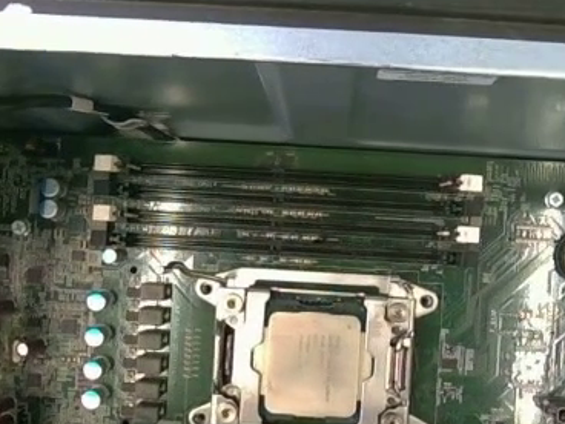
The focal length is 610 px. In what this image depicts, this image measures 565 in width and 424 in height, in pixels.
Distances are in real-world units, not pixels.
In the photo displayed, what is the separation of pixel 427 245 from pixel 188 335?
4.29 inches

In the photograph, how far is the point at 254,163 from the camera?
0.26 metres

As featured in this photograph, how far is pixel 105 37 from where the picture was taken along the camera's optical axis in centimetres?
11.6

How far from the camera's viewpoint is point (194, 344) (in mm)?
261

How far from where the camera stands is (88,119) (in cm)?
24.4

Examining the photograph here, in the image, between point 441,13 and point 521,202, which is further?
point 521,202

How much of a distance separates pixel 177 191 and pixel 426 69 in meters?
0.17

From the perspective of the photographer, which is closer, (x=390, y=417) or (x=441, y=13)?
(x=441, y=13)

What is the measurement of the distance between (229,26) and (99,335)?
17.8 centimetres

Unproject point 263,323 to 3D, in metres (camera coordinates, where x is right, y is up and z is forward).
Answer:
(-0.008, -0.046, 0.253)

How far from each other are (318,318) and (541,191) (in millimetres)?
109

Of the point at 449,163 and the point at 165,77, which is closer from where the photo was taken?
the point at 165,77

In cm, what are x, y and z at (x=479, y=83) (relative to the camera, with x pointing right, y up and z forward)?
(5.2, 3.3, 15.8)

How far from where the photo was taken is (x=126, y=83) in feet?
0.65

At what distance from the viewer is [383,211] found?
25.7cm

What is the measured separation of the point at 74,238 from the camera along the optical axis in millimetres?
267

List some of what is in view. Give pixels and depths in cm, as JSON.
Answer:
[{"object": "cpu cover", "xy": [399, 355], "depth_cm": 24.9}]

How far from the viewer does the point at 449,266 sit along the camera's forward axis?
10.08 inches
